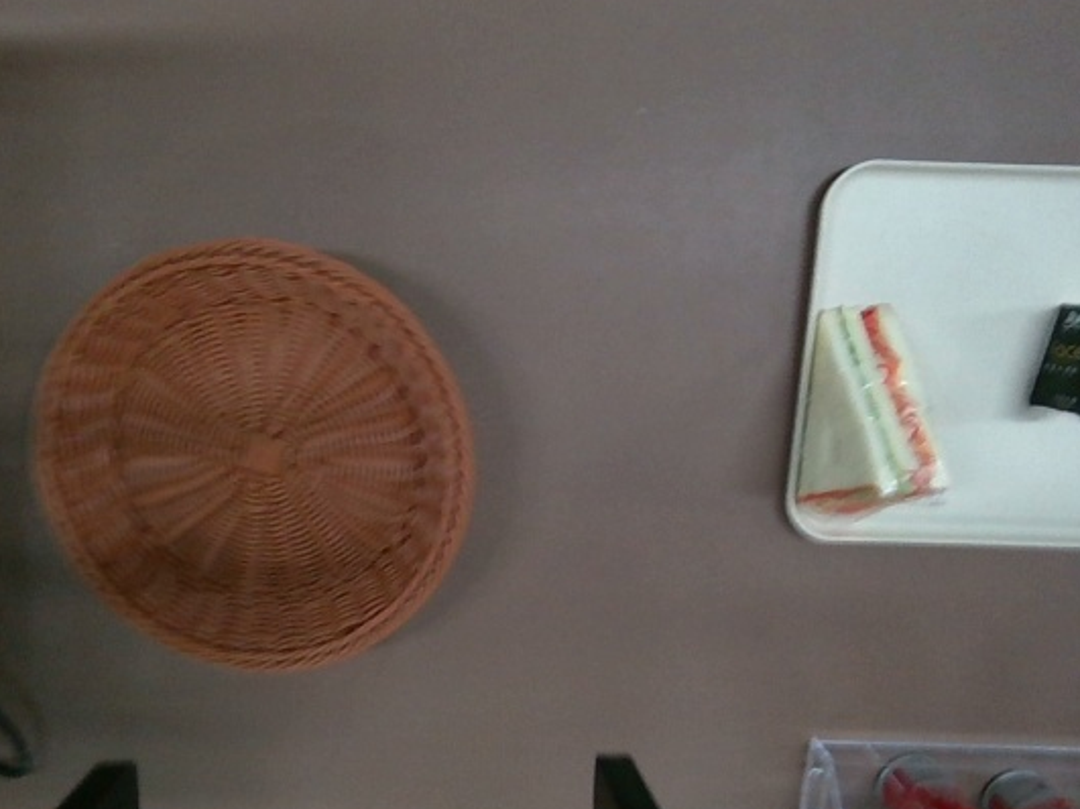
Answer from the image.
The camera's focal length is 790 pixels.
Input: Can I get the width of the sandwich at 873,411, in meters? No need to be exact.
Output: 0.07 m
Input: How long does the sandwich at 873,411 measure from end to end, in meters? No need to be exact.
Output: 0.14 m
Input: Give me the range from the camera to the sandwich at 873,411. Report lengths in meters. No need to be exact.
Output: 0.51 m
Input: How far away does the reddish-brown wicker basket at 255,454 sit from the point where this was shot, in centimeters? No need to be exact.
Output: 56 cm
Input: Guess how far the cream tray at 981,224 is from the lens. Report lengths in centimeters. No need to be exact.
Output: 53 cm
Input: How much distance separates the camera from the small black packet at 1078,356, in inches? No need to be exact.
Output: 20 in
